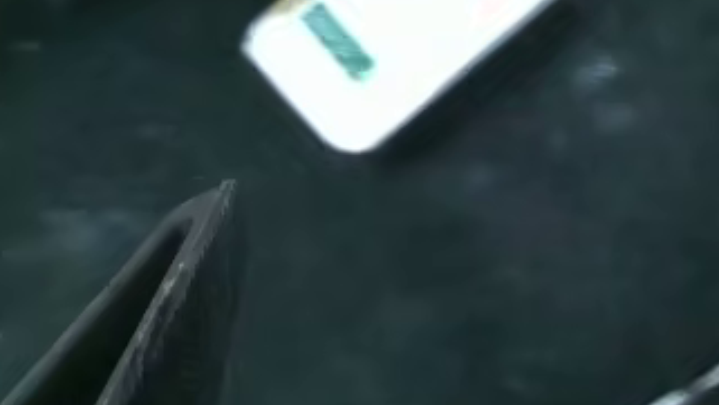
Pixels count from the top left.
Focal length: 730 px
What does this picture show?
A blurry close view of a dark surface with a white, rounded-corner object at the top and a dark gripper finger at the lower left.
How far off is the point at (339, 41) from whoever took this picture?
Looking through the camera, the point at (339, 41) is about 0.192 meters away.
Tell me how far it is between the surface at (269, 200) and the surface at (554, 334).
The estimated distance from the surface at (554, 334) to the surface at (269, 200) is 0.103 meters.
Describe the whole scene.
A dark, slightly mottled surface fills most of the view. A bright white object with rounded corners and a teal patch is cut off by the top edge, and a dark, pointed gripper finger reaches in from the lower left. A small part of another dark and pale shape shows in the bottom right corner.
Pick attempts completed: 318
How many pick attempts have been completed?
318 pick attempts have been completed.
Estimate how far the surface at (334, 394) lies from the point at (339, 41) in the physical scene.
The vector from the point at (339, 41) to the surface at (334, 394) has a length of 0.114 meters.
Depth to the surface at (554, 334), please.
From the lens, the surface at (554, 334) is about 0.235 meters away.
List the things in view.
White object with a teal mark, dark gripper finger, dark surface, part of something at the lower right corner
